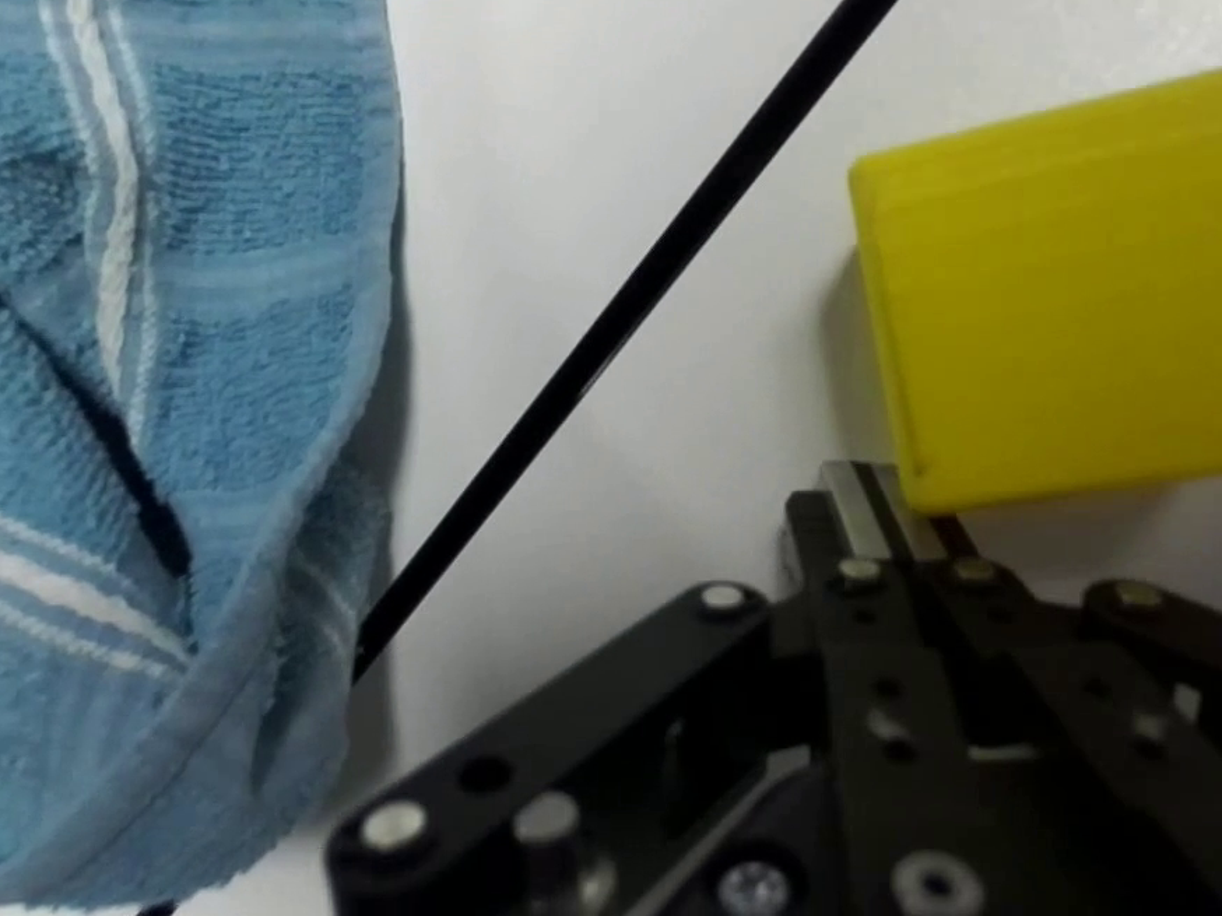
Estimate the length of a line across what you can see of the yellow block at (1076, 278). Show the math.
Physical size ≈ 4.9 cm
Edge pixels: (1046, 112), (1116, 489)
Size in the image = √((1116 - 1046)² + (489 - 112)²) = 383 px
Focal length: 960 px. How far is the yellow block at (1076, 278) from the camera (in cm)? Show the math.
Distance from the camera = focal length · physical size / size in the image = 960 · 4.9 / 383 = 12.3 cm
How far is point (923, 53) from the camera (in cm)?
17.3
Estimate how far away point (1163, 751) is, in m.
0.09
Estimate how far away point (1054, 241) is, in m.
0.12
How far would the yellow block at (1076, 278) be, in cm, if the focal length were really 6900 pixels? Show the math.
Distance from the camera = focal length · physical size / size in the image = 6900 · 4.9 / 383 = 88.3 cm
